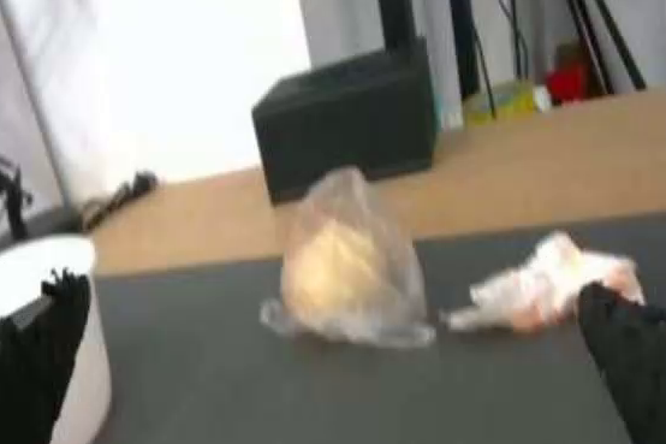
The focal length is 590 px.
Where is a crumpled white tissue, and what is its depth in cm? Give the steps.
Pixel: (547, 283)
Opposite edges: (529, 257), (548, 326)
Size in pixels = sqrt((548 - 529)^2 + (326 - 257)^2) = 72 px
True size: about 4.6 cm
Distance from the camera = focal length * true size / size in pixels = 590 * 4.6 / 72 = 37.7 cm
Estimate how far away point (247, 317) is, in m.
0.516
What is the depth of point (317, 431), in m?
0.374
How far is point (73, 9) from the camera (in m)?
0.970
